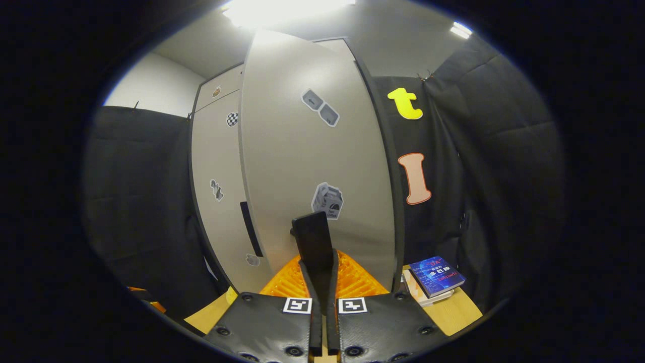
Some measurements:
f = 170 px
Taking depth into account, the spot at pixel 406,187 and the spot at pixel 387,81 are 0.809 meters apart.
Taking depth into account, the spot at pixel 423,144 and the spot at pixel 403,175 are 0.266 meters apart.
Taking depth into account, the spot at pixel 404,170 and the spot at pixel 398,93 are 0.589 meters apart.
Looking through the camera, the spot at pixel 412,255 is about 0.828 meters away.
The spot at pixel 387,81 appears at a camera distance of 0.821 meters.
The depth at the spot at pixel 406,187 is 0.810 meters.
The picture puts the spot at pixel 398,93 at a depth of 0.813 meters.
